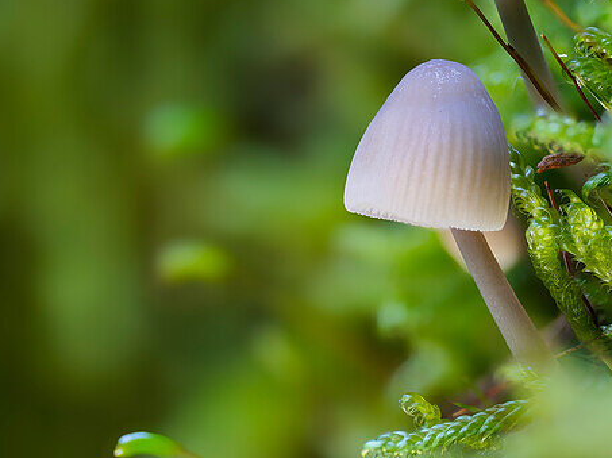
[INFO] lens-to-mushroom stem near column 515, row 11 distance (centimeters): 9.7
[INFO] the bell-shaped cap near column 432, row 154 range from camera (centimeters): 8.2
[INFO] true distance the bell-shaped cap near column 432, row 154 to point column 592, row 307 (centimeters): 1.7
[INFO] camera-to-point column 592, row 307 distance (centimeters): 8.8
[INFO] point column 611, row 254 range from camera (centimeters): 8.0
